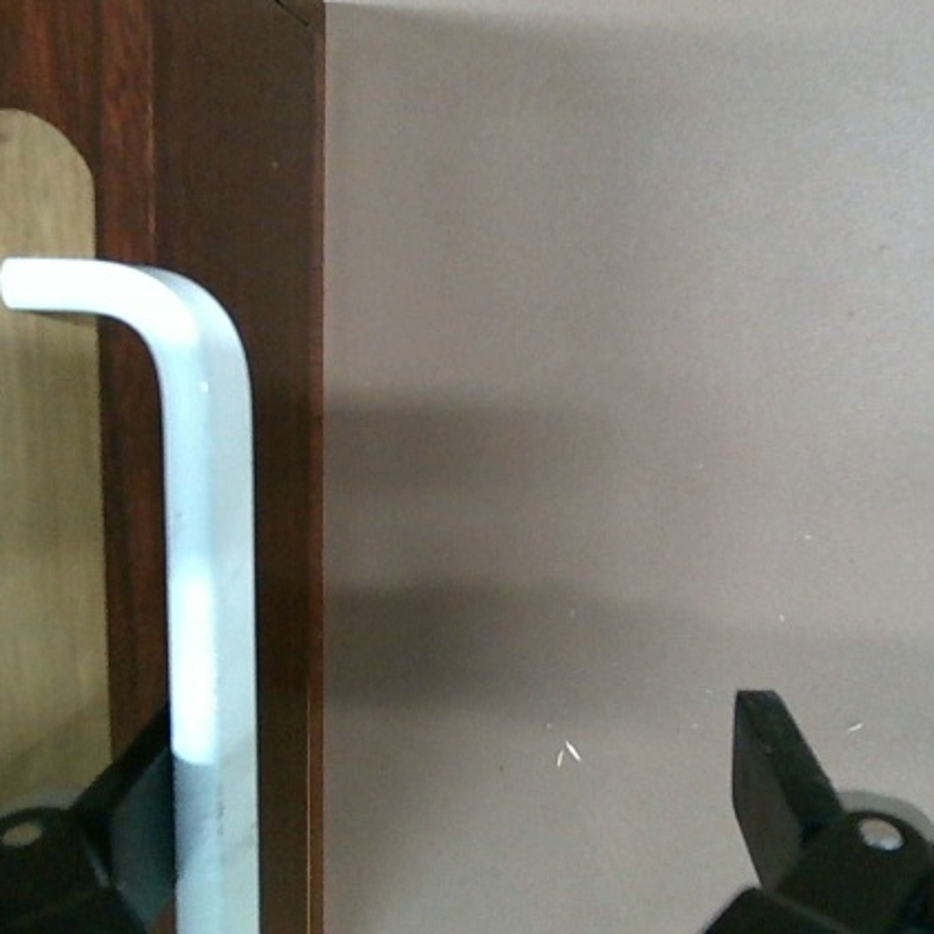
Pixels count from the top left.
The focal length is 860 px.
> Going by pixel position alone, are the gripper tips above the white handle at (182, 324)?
no
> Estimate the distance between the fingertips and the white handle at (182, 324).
0.10 m
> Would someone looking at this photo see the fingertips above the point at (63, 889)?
yes
